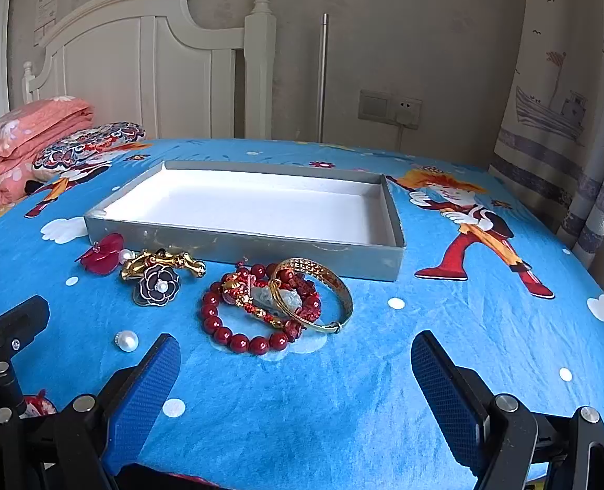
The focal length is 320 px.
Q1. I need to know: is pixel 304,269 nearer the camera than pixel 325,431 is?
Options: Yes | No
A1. No

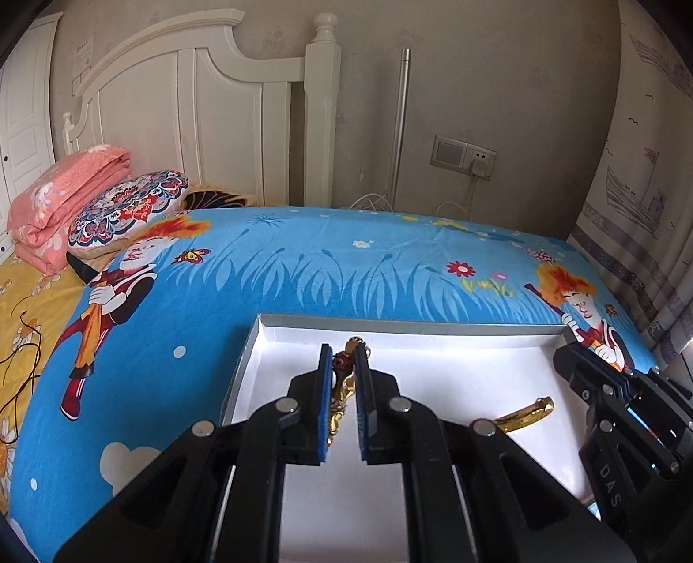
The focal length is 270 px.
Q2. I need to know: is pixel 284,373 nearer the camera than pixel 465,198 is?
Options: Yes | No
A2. Yes

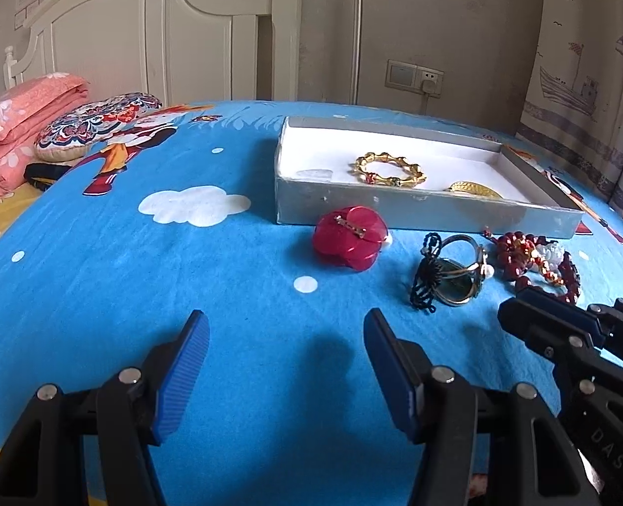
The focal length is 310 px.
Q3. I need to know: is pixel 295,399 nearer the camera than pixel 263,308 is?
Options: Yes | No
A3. Yes

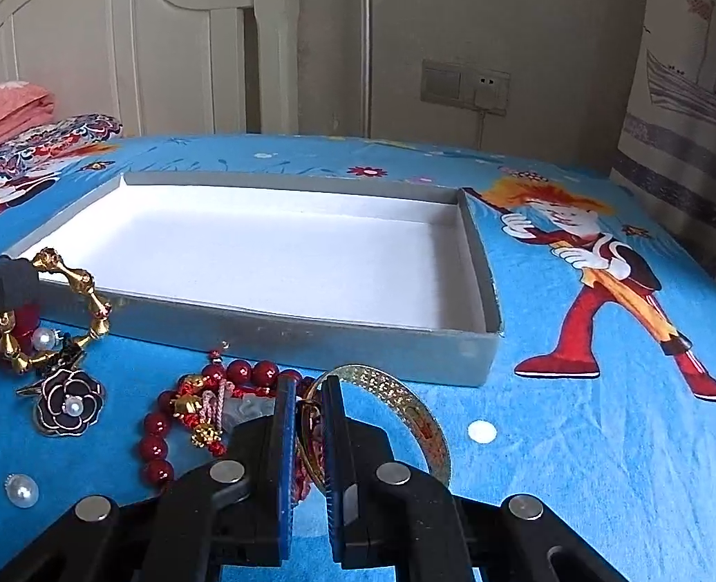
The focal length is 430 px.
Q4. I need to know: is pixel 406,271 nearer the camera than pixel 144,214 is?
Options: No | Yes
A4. Yes

